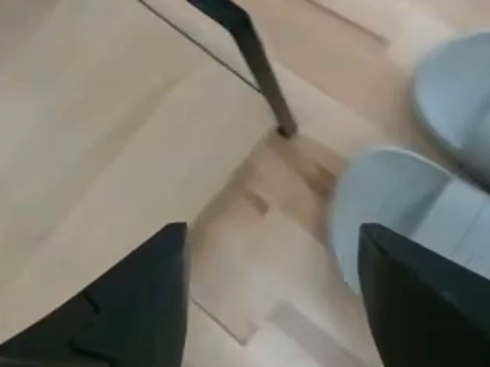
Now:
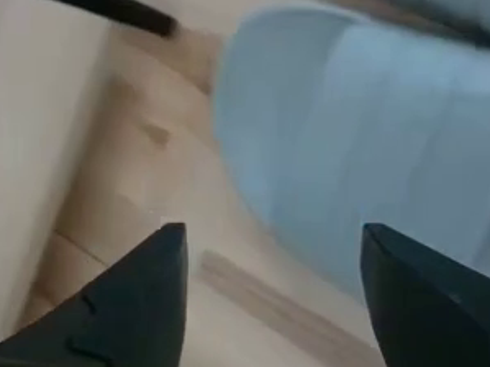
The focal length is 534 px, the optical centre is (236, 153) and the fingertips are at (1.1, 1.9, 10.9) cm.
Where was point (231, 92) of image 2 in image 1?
[349, 200]
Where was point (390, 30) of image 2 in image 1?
[475, 190]
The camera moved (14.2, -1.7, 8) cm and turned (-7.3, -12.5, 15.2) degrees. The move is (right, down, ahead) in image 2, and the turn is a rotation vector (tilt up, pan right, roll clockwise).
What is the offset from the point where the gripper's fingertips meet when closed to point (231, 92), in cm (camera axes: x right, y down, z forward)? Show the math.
Match in image 1: (349, 200)
Lens distortion: small
With the camera's turn undone = (349, 200) rotated by (7.3, 12.5, -15.2) degrees = (478, 83)
Disparity in x = 478 - 231 = 247 px
Pixels from centre = 478 - 236 = 242 px
Depth = (focal length × move right - pixels from centre × move ahead) / disparity = (534 × 14.2 - 242 × 8) / 247 = (7582.8 - 1936) / 247 = 5646.8 / 247 = 22.9 cm
Right of the camera = (x - centre x) × depth / focal length = (231 - 236) × 22.9 / 534 = -0.2 cm
Down from the camera = (y - centre y) × depth / focal length = (92 - 153) × 22.9 / 534 = -2.6 cm
Offset = (right, down, depth) - fingertips = (-0.2, -2.6, 22.9) - (1.1, 1.9, 10.9) = (-1.3, -4.5, 12.0) cm
Would the fingertips close on that exact spot? no
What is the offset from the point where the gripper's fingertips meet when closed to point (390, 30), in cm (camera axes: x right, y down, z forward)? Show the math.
Match in image 1: (475, 190)
Lens distortion: small
With the camera's turn undone = (475, 190) rotated by (7.3, 12.5, -15.2) degrees = (626, 32)
Disparity in x = 626 - 390 = 236 px
Pixels from centre = 626 - 236 = 390 px
Depth = (focal length × move right - pixels from centre × move ahead) / disparity = (534 × 14.2 - 390 × 8) / 236 = (7582.8 - 3120) / 236 = 4462.8 / 236 = 18.9 cm
Right of the camera = (x - centre x) × depth / focal length = (390 - 236) × 18.9 / 534 = 5.5 cm
Down from the camera = (y - centre y) × depth / focal length = (30 - 153) × 18.9 / 534 = -4.4 cm
Offset = (right, down, depth) - fingertips = (5.5, -4.4, 18.9) - (1.1, 1.9, 10.9) = (4.4, -6.3, 8.0) cm
Would the fingertips close on that exact spot? no
